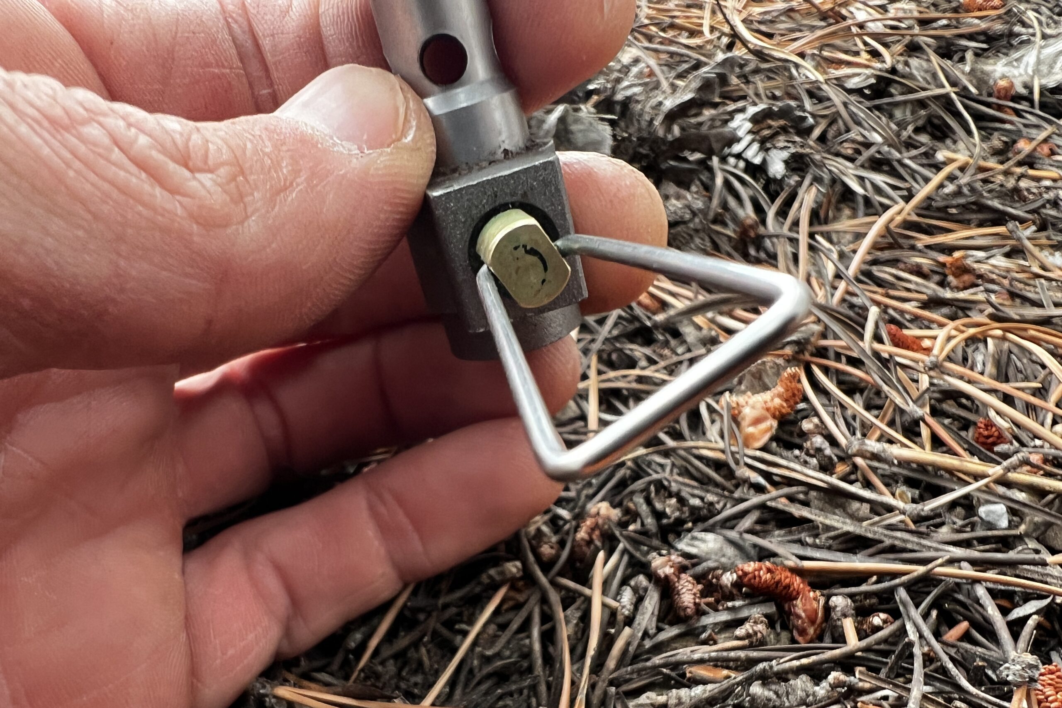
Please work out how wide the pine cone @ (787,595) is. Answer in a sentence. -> Edge to edge, the pine cone @ (787,595) spans 0.8 cm.
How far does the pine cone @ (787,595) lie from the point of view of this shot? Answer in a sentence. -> The camera is separated from the pine cone @ (787,595) by 27.5 cm.
